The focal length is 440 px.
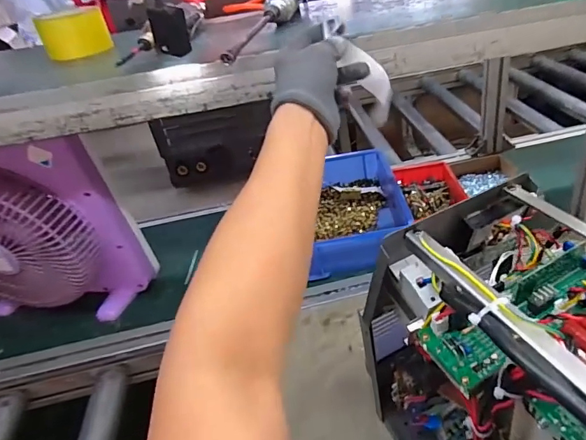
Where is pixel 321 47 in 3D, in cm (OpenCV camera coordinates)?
(2.6, -15.7, 38.6)

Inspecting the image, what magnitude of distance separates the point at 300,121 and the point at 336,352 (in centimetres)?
40.5

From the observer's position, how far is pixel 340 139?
169.6 cm

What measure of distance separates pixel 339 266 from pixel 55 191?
0.448m

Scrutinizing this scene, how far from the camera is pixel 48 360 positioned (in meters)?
0.773

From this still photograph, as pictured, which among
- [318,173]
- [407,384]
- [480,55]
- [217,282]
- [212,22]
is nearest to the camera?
[217,282]

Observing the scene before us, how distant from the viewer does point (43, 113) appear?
1.776 ft

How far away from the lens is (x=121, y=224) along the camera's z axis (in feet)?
2.427

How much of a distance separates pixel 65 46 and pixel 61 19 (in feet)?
0.128

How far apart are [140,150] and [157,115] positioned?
28.83 inches

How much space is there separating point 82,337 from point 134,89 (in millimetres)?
454

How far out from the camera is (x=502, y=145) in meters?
0.982

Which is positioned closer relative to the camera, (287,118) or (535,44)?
(287,118)

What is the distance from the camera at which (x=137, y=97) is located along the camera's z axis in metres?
0.543

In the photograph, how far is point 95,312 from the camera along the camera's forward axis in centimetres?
80.2

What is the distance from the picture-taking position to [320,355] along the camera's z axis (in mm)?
656

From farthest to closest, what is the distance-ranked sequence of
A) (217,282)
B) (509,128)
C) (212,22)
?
(509,128), (212,22), (217,282)

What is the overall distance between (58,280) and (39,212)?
13.7cm

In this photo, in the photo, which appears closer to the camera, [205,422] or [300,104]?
[205,422]

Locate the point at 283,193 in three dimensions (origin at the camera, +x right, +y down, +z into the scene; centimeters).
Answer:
(-0.6, -2.0, 31.9)

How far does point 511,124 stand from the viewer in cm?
150.2

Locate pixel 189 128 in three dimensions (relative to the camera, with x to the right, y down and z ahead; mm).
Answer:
(-238, -218, 1050)

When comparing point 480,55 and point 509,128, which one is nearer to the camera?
point 480,55
